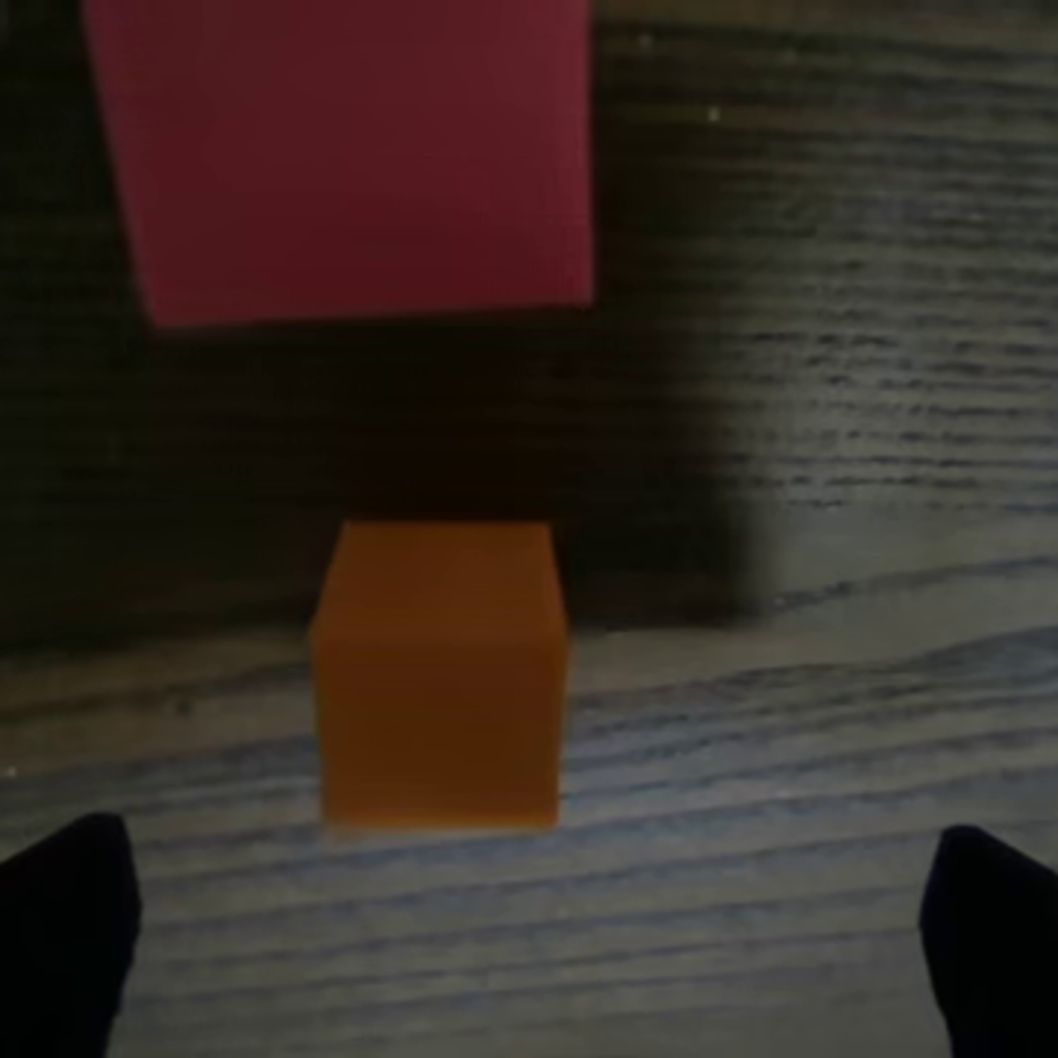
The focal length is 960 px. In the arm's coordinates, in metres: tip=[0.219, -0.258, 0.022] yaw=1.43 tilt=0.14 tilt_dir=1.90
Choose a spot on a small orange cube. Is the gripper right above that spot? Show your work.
Small orange cube: at (442, 627)
Where the gripper would land: (516, 846)
Error right in the picture ≈ -0.007 m
Error up in the picture ≈ 0.025 m
Picture right, in the arm's axes = (cos(yaw), sin(yaw)) = (cos(1.43), sin(1.43)) = (0.140, 0.990)
Picture up, in the arm's axes = (-sin(yaw), cos(yaw)) = (-0.990, 0.140)
Move = error right × picture right + error up × picture up = -0.007 × (0.140, 0.990) + 0.025 × (-0.990, 0.140) = (-0.026, -0.003) m
New position = tip + move = (0.219, -0.258) + (-0.026, -0.003) = (0.193, -0.261) m
Length of the move = √((-0.026)² + (-0.003)²) = 0.026 m
Lined up (within 0.02 m)? 0.026 ≥ 0.02, so no
